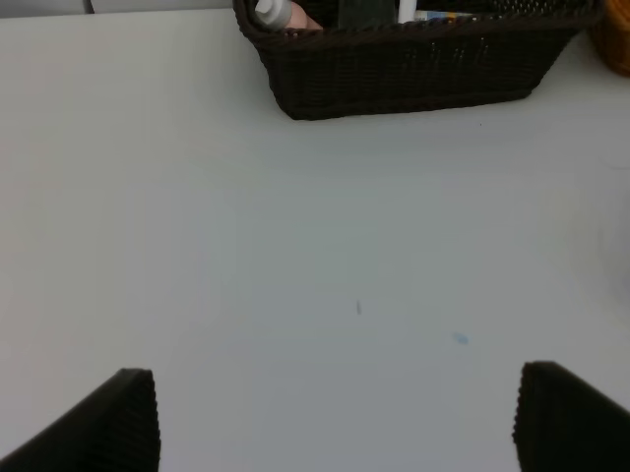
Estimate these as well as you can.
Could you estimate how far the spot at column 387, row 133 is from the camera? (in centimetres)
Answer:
Around 52.9 centimetres
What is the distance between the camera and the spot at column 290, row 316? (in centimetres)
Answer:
Around 42.2 centimetres
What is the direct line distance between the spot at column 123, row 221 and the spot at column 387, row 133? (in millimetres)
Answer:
Around 236 millimetres
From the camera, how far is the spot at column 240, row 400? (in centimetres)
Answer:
Around 38.4 centimetres
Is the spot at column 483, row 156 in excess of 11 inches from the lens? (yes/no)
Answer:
Yes
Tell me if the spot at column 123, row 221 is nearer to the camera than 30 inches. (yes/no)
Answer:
Yes
